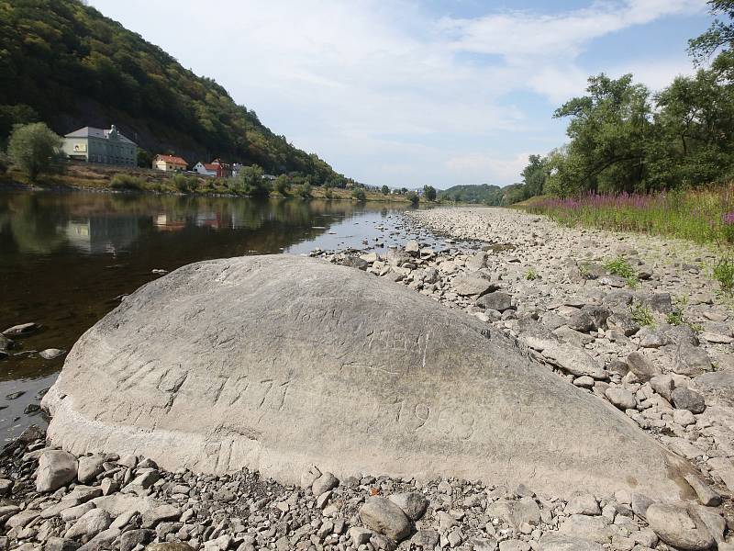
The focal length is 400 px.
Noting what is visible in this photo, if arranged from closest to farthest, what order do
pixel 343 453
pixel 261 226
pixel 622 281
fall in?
1. pixel 343 453
2. pixel 622 281
3. pixel 261 226

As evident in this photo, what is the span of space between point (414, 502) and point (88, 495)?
3208 mm

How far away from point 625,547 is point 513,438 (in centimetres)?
117

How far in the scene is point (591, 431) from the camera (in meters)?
4.13

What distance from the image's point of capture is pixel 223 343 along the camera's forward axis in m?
4.96

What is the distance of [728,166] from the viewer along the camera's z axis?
23.8 metres

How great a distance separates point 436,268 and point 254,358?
37.6 feet

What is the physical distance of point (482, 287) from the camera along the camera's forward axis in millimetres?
10797

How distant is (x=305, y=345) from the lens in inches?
185

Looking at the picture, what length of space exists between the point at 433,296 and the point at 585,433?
7169 millimetres

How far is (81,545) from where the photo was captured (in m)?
3.48

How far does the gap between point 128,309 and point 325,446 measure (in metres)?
3.88

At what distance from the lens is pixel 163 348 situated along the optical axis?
17.0ft

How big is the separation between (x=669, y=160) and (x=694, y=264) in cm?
2200

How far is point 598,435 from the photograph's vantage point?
13.4 feet

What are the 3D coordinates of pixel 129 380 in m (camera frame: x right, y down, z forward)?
(-2.96, 1.31, 5.03)

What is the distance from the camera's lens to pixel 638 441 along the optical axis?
409cm

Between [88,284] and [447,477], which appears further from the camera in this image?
[88,284]

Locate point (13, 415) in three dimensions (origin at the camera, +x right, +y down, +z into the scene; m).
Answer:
(-5.03, 1.99, 5.73)

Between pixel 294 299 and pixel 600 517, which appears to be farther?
pixel 294 299

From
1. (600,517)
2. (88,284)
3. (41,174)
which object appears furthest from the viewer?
(41,174)

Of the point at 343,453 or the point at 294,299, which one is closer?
the point at 343,453

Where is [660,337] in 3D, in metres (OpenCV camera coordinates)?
(4.85, 1.02, 6.66)
